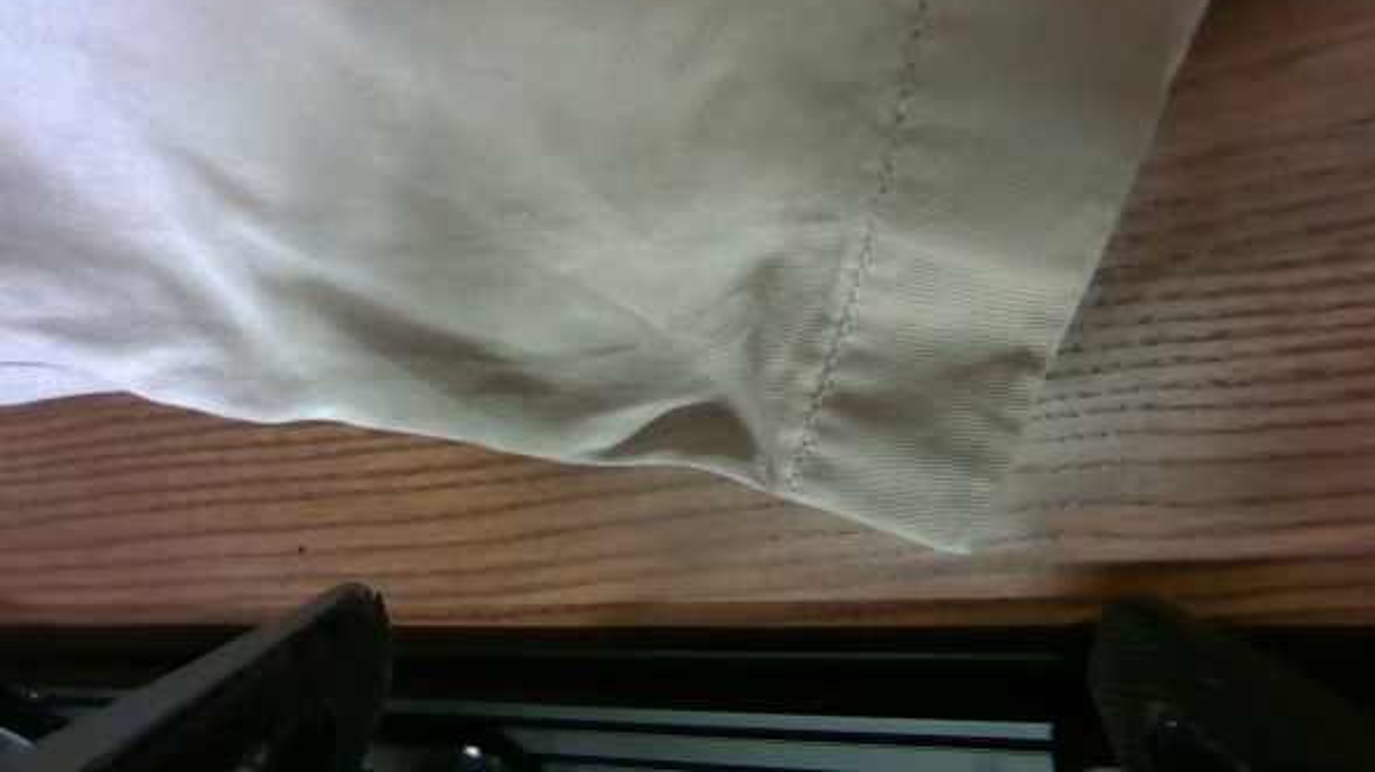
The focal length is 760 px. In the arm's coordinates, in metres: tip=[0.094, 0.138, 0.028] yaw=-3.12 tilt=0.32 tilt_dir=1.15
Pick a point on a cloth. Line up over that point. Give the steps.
Cloth: at (615, 199)
Going straight down, the gripper lands at: (767, 451)
Gap right in the image ≈ -0.022 m
Gap up in the image ≈ 0.037 m
Image right, in the arm's axes = (cos(yaw), sin(yaw)) = (cos(-3.12), sin(-3.12)) = (-1.000, -0.022)
Image up, in the arm's axes = (-sin(yaw), cos(yaw)) = (0.022, -1.000)
Move = gap right × image right + gap up × image up = -0.022 × (-1.000, -0.022) + 0.037 × (0.022, -1.000) = (0.023, -0.037) m
Goal = tip + move = (0.094, 0.138) + (0.023, -0.037) = (0.117, 0.101) m
Distance to move = √(0.023² + (-0.037)²) = 0.044 m
Lined up before moving (within 0.02 m)? 0.044 ≥ 0.02, so no
